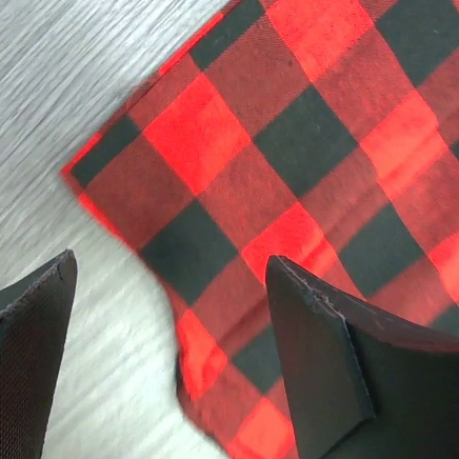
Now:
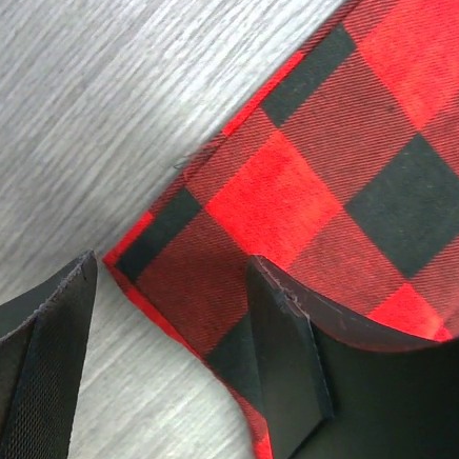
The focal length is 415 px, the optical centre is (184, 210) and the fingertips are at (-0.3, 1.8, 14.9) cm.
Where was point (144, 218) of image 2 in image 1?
[94, 138]
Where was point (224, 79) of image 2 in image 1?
[162, 29]
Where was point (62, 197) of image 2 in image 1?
[28, 115]
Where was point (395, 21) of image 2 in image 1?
out of view
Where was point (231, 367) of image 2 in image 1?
[160, 262]
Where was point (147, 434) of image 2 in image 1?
[90, 318]
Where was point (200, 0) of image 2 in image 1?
out of view
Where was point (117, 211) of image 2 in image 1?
[72, 129]
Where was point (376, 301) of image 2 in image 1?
[275, 215]
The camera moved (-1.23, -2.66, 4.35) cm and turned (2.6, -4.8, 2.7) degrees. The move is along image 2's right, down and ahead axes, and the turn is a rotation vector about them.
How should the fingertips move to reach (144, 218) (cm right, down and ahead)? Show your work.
In image 1: (94, 138)
Lens distortion: small
With the camera's turn undone = (94, 138) rotated by (-2.6, 4.8, -2.7) degrees = (128, 162)
Shift in y = 162 − 218 = -56 px
Pixels from centre = 162 − 210 = -48 px
Depth = (focal length × move down − pixels from centre × move ahead) / shift = (415 × (-2.66) − (-48) × 4.35) / (-56) = (-1103.9 − (-208.8)) / (-56) = -895.1 / (-56) = 16.0 cm
Right of the camera = (x − centre x) × depth / focal length = (144 − 184) × 16.0 / 415 = -1.5 cm
Down from the camera = (y − centre y) × depth / focal length = (218 − 210) × 16.0 / 415 = 0.3 cm
From the fingertips = (right, down, depth) − fingertips = (-1.5, 0.3, 16.0) − (-0.3, 1.8, 14.9) = (-1.2, -1.5, 1.1) cm
Would closing now pinch that exact spot? no
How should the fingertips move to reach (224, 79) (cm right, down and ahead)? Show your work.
In image 1: (162, 29)
Lens distortion: small
With the camera's turn undone = (162, 29) rotated by (-2.6, 4.8, -2.7) degrees = (189, 52)
Shift in x = 189 − 224 = -35 px
Pixels from centre = 189 − 184 = 5 px
Depth = (focal length × move right − pixels from centre × move ahead) / shift = (415 × (-1.23) − 5 × 4.35) / (-35) = (-510.45 − 21.75) / (-35) = -532.2 / (-35) = 15.2 cm
Right of the camera = (x − centre x) × depth / focal length = (224 − 184) × 15.2 / 415 = 1.5 cm
Down from the camera = (y − centre y) × depth / focal length = (79 − 210) × 15.2 / 415 = -4.8 cm
From the fingertips = (right, down, depth) − fingertips = (1.5, -4.8, 15.2) − (-0.3, 1.8, 14.9) = (1.8, -6.6, 0.3) cm
Would closing now pinch that exact spot? no
